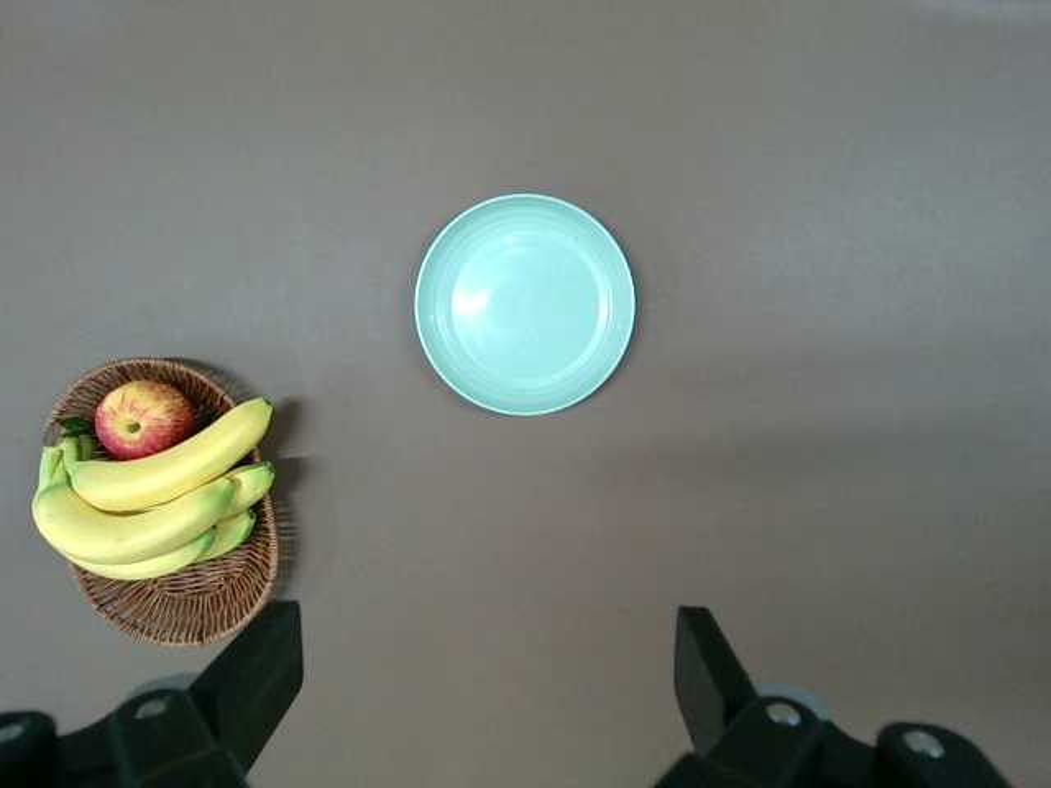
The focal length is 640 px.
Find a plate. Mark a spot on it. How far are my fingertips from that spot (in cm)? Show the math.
Where the fingertips would meet: at (490, 641), depth ≈ 16.4 cm
Plate: at (523, 286), depth ≈ 59.2 cm
Ahead = object depth - fingertip depth = 59.2 - 16.4 = 42.8 cm
Right of the fingertips ≈ 0.3 cm
Down from the fingertips ≈ -16.9 cm
Total distance = √(ahead² + right² + down²) = √(42.8² + 0.3² + (-16.9)²) = 46.0 cm
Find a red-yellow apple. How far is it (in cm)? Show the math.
Position in the image: (143, 417)
Edges: (131, 383), (154, 452)
Apparent span = √((154 - 131)² + (452 - 383)²) = 73 px
True span ≈ 6.3 cm
Depth = focal length · true span / apparent span = 640 · 6.3 / 73 = 55.2 cm
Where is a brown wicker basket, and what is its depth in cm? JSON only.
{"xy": [206, 600], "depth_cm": 62.2}
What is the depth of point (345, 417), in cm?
61.3
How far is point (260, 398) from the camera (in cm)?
56.4
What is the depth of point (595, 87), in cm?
57.6
